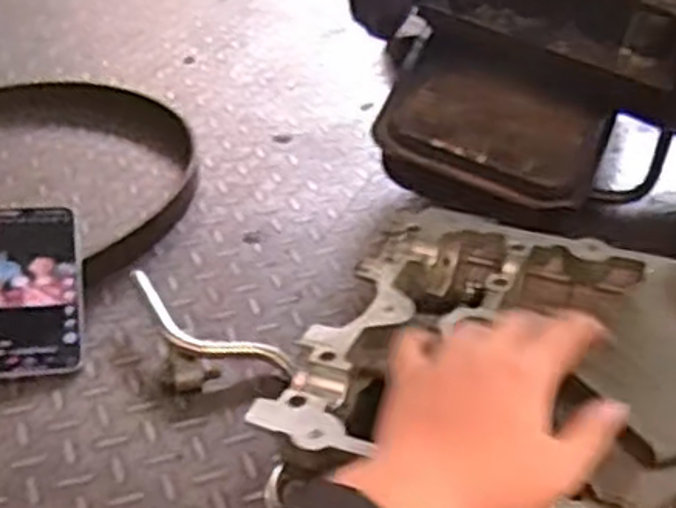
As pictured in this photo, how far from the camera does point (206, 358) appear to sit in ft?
2.330

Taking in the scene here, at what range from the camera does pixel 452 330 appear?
48.9 centimetres

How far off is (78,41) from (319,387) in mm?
719

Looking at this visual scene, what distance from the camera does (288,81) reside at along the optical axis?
1.074m

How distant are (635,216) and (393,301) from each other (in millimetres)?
381

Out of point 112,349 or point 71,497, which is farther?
point 112,349

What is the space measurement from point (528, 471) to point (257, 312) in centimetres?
38.5

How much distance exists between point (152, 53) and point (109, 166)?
23.4 cm

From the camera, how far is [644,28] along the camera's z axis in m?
0.762

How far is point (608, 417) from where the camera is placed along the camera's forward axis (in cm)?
44.9

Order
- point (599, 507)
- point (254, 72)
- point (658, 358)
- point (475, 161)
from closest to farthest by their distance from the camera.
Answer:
point (599, 507), point (658, 358), point (475, 161), point (254, 72)

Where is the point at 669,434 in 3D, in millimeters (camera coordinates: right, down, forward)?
(164, 89, 461)

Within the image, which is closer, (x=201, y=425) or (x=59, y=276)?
(x=201, y=425)

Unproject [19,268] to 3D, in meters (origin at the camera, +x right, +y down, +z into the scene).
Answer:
(-0.244, 0.011, 0.734)

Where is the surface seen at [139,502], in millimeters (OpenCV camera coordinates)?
(-128, 160, 615)

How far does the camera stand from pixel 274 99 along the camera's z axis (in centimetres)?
104.3

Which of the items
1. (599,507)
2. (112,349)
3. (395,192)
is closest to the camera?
(599,507)

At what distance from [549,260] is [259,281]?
10.74 inches

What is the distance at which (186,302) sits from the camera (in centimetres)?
76.6

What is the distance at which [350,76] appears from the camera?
108.2cm

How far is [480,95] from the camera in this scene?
0.851 m

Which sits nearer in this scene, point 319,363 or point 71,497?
point 319,363

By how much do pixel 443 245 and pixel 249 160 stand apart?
1.164ft
